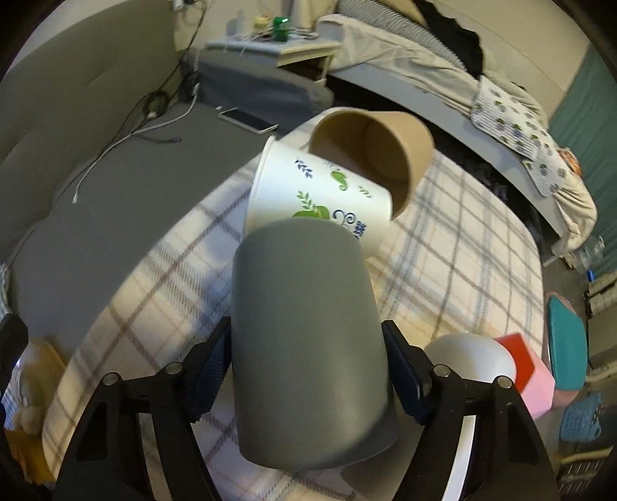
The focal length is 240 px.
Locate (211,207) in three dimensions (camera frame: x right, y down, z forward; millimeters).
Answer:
(-76, -40, 173)

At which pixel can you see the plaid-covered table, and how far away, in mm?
(463, 262), 196 mm

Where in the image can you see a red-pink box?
[528, 375]

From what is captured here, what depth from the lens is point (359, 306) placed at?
0.09 meters

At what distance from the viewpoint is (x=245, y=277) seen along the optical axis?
0.10m

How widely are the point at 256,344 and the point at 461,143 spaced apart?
1.46 meters

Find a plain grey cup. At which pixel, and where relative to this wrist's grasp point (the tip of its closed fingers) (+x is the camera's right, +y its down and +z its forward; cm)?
(309, 339), offset (-0.1, -1.0, -5.3)

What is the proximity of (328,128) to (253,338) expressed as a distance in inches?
5.92

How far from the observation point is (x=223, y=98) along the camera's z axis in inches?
21.95

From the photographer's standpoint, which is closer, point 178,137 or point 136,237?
point 136,237

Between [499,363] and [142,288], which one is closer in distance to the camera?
[499,363]

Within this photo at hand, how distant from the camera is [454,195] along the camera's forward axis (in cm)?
24.3

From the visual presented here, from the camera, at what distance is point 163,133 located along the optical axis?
1.612ft

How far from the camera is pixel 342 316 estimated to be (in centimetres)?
8.3

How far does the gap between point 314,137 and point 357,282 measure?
0.393 ft

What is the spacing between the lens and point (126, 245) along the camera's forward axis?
1.141 feet

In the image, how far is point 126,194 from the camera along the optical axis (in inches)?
15.45

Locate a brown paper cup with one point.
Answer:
[370,154]

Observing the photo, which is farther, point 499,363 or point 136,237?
point 136,237

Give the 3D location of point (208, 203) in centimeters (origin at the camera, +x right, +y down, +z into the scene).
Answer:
(-7.9, -4.4, 17.5)

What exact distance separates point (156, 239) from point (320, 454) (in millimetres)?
428

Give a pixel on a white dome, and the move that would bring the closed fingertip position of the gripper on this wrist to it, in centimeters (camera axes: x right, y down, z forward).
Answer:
(471, 358), offset (8.0, 1.3, -3.9)
